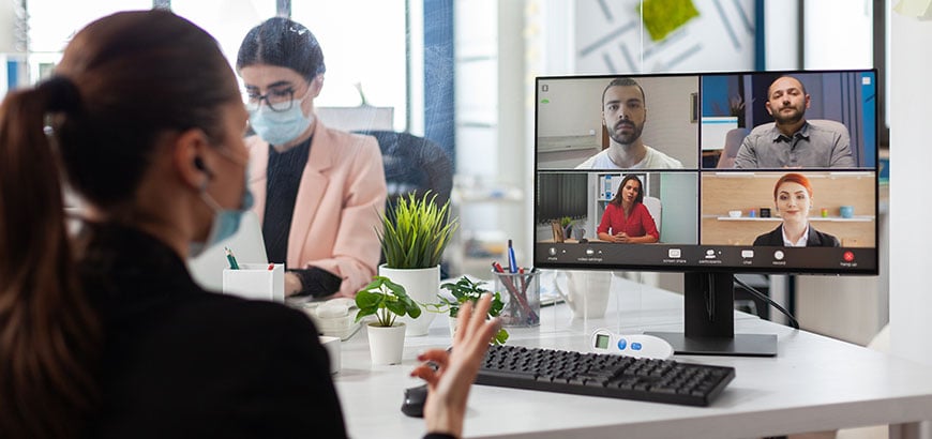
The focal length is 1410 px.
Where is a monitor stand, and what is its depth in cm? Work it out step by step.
Position in the image: (713, 320)
Edges: (684, 292), (775, 356)
Size in the image = √((775 − 684)² + (356 − 292)²) = 111 px
Real size ≈ 18.3 cm
Distance = focal length × real size ÷ size in the image = 1410 × 18.3 ÷ 111 = 232.5 cm
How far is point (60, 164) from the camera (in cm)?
148.8
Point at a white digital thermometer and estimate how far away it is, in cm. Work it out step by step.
Position in the image: (631, 345)
Edges: (592, 339), (672, 350)
Size in the image = √((672 − 592)² + (350 − 339)²) = 81 px
Real size ≈ 12.3 cm
Distance = focal length × real size ÷ size in the image = 1410 × 12.3 ÷ 81 = 214.1 cm
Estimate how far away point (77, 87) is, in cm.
149.0
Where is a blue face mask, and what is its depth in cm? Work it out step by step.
Position in the image: (222, 222)
Edges: (192, 257), (249, 186)
Size in the image = √((249 − 192)² + (257 − 186)²) = 91 px
Real size ≈ 10.3 cm
Distance = focal length × real size ÷ size in the image = 1410 × 10.3 ÷ 91 = 159.6 cm
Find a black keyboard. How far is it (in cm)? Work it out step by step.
Position in the image: (604, 375)
Edges: (482, 364), (726, 383)
Size in the image = √((726 − 482)² + (383 − 364)²) = 245 px
Real size ≈ 34.4 cm
Distance = focal length × real size ÷ size in the image = 1410 × 34.4 ÷ 245 = 198.0 cm
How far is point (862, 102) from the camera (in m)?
2.24
